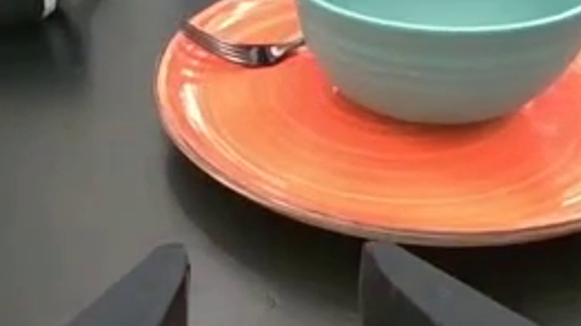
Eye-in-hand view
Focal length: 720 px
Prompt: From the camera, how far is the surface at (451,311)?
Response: 8.3 cm.

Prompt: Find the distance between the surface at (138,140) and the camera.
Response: 37.2 cm.

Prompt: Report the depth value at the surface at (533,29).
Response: 29.0 cm.

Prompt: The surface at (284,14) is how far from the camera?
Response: 44.6 cm.

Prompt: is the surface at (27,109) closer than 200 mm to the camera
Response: Nope.

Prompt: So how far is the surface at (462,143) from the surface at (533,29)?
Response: 7.2 cm.

